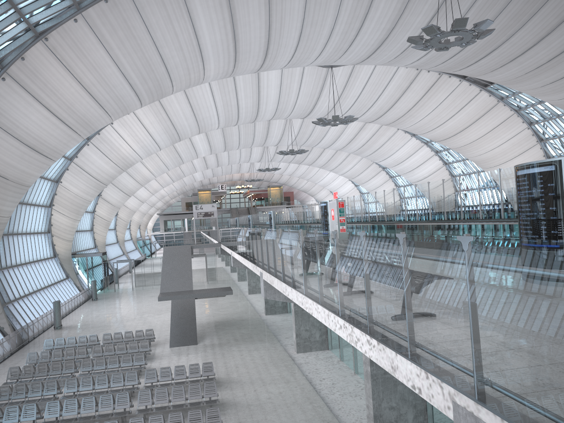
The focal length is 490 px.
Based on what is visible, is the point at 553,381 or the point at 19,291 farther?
the point at 19,291

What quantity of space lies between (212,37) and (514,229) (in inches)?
827

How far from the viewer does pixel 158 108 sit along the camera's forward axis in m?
41.6

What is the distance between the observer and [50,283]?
3973 cm

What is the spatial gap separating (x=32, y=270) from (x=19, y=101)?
17465 millimetres

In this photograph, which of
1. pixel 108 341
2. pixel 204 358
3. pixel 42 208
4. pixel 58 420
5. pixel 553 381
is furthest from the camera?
pixel 42 208

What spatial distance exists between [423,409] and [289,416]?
4.33 meters

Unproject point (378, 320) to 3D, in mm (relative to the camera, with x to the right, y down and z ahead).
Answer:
(933, 1056, 4716)

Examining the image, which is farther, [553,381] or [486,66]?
[486,66]

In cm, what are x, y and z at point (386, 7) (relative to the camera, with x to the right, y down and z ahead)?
(592, -1148, 2755)

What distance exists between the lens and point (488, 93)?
1807 inches

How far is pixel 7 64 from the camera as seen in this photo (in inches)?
873

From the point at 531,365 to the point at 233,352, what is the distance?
22129mm

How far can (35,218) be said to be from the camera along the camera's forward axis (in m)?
38.8

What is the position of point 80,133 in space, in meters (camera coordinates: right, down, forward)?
(-11.81, -4.56, 28.57)

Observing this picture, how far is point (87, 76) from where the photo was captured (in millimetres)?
24895

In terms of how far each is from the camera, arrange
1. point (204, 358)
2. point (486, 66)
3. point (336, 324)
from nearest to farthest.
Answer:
point (336, 324), point (204, 358), point (486, 66)

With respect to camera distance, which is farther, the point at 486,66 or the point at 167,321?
the point at 486,66

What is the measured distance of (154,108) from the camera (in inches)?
1632

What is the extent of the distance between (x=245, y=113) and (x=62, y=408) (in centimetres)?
3499

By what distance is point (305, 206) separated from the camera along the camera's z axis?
3436cm

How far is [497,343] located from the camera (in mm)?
2864

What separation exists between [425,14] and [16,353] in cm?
2958
